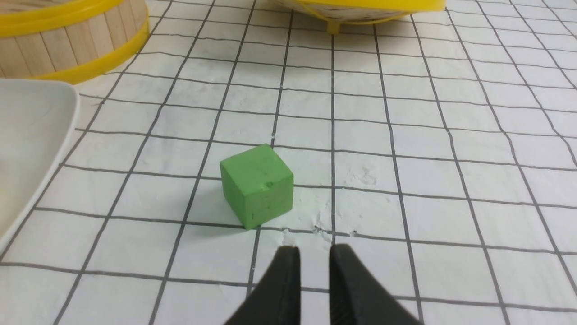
Which is more close to camera, pixel (493, 83) or the green cube @ (257, 184)?
The green cube @ (257, 184) is nearer the lens.
Seen from the camera, which is farther off, pixel (278, 98) or pixel (476, 236)?
My answer is pixel (278, 98).
closer to camera: pixel (394, 245) or pixel (176, 48)?
Pixel (394, 245).
What's the camera depth reading for pixel (114, 16) (cm)?
Around 36.5 centimeters.
